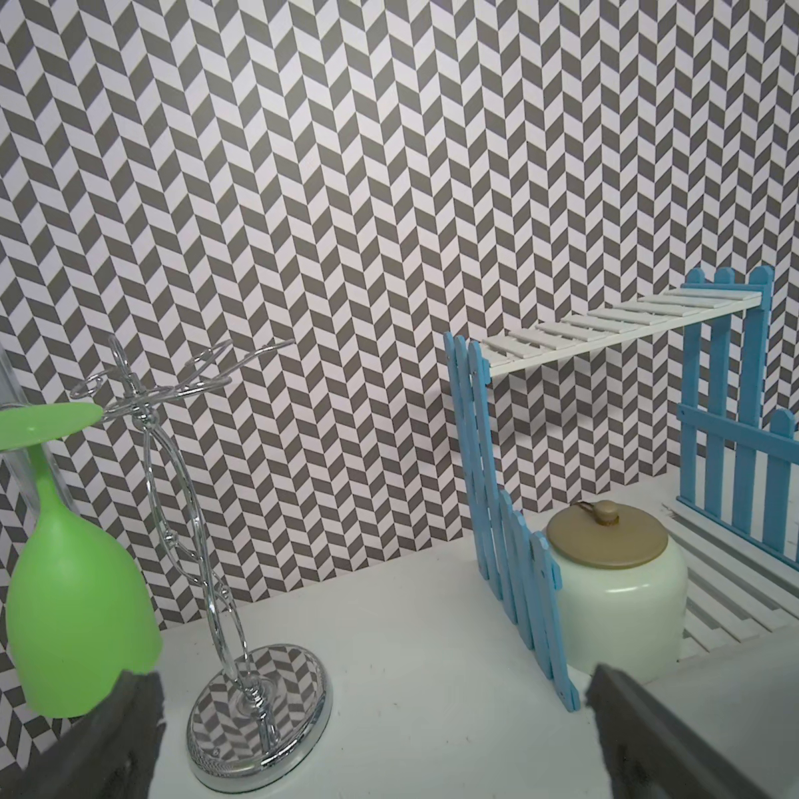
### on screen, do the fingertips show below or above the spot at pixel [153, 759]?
Above.

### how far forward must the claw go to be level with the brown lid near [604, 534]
10.0 in.

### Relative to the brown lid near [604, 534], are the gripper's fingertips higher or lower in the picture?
Lower.

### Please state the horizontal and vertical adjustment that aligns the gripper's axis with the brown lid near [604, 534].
8.8 in right, 6.6 in down.

